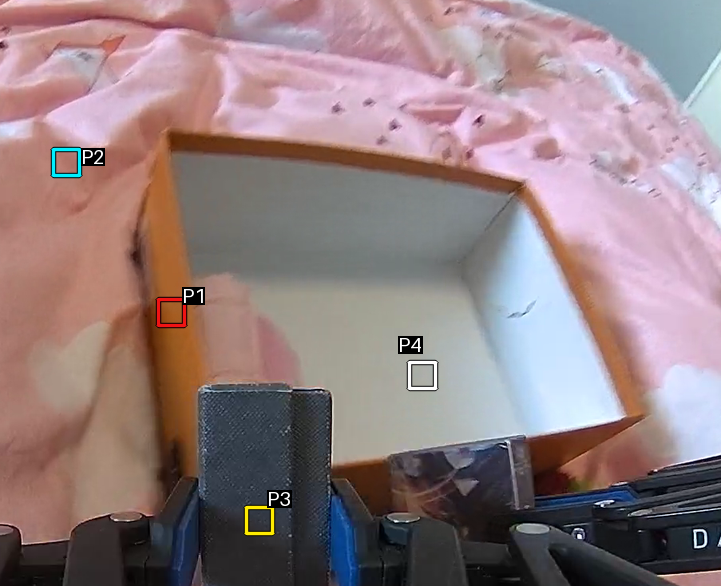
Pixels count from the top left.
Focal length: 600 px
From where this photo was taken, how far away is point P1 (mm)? Looks like 299 mm.
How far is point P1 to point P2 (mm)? I get 166 mm.
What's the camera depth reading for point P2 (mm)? Close to 375 mm.
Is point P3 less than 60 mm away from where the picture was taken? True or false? false
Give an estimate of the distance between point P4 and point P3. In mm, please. I get 342 mm.
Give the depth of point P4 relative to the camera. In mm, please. Close to 461 mm.
